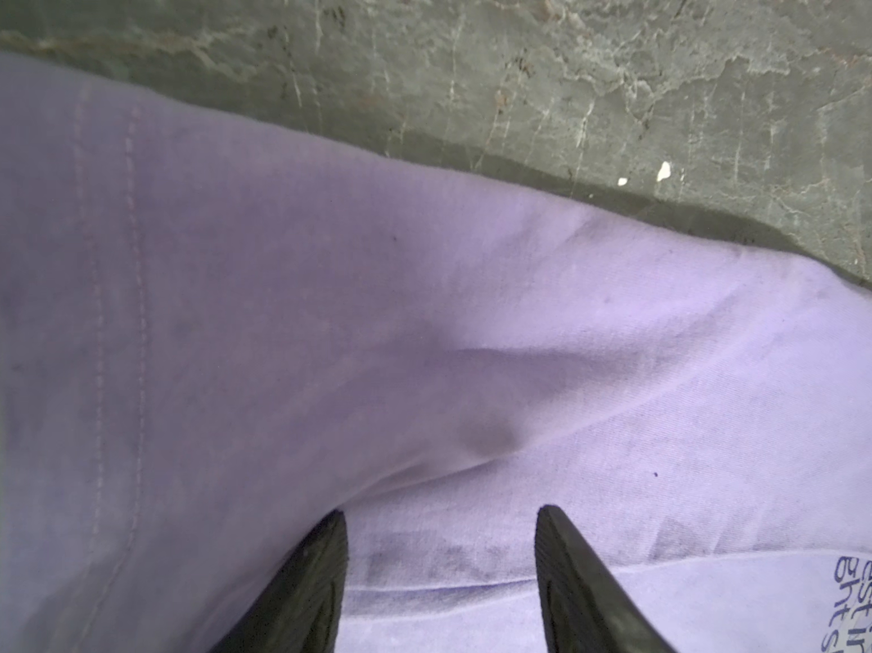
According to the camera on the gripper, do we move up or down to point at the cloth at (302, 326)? Up.
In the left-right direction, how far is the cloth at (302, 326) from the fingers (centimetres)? 3.3 cm left.
